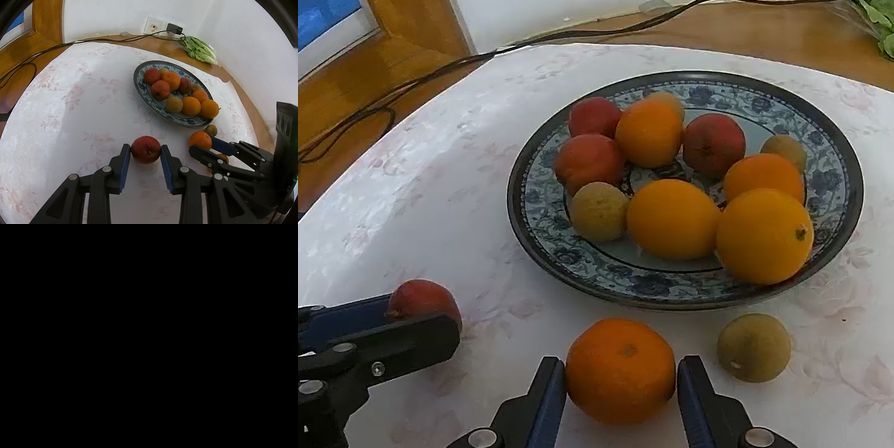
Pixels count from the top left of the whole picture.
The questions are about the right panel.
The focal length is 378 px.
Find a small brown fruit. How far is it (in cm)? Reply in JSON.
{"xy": [753, 347], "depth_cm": 11.5}
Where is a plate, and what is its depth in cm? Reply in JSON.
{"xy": [837, 153], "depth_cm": 16.2}
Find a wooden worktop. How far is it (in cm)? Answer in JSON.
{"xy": [777, 28], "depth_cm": 31.8}
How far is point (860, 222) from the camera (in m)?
0.16
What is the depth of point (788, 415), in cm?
11.6
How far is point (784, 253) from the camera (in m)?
0.11
